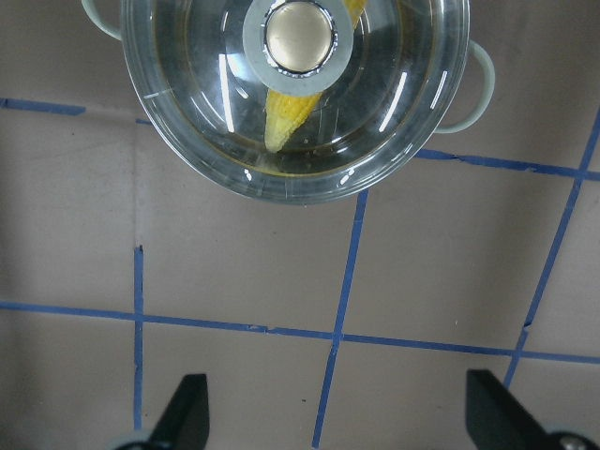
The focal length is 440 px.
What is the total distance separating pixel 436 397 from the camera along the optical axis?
58.3cm

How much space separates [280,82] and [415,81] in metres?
0.120

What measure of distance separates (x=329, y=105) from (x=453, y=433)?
19.04 inches

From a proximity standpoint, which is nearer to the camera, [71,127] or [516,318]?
[71,127]

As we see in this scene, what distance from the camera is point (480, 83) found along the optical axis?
0.444 m

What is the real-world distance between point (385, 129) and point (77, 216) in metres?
0.349

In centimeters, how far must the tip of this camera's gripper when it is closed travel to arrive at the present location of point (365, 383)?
44.5

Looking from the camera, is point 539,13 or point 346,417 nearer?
point 539,13

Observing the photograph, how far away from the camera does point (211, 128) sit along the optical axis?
367 mm

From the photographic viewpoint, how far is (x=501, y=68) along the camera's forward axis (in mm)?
442

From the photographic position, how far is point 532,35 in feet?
1.416

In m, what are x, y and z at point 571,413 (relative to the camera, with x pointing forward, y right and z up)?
(0.599, 0.373, -0.261)

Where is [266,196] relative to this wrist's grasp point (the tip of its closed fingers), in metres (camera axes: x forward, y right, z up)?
(0.185, -0.040, 0.080)

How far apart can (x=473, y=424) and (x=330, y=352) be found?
16.86 inches

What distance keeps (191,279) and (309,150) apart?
21.8 centimetres

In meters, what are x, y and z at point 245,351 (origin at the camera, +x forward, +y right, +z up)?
(0.550, -0.072, -0.159)

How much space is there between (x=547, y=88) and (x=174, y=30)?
0.370 m

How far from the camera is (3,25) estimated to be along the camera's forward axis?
417 mm

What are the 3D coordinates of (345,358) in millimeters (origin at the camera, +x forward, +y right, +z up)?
(558, 56, -171)

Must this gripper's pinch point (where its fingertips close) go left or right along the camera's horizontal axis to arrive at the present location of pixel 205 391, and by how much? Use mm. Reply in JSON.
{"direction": "left", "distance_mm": 44}

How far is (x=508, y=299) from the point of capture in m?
0.534

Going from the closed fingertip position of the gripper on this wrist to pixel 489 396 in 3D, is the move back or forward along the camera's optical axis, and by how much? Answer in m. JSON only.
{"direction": "back", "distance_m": 0.034}

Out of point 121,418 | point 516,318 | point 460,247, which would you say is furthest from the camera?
point 121,418

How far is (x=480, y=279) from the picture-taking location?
1.719 feet

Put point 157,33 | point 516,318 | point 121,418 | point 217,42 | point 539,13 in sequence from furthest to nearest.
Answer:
1. point 121,418
2. point 516,318
3. point 539,13
4. point 217,42
5. point 157,33

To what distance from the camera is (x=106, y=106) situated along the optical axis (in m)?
0.446
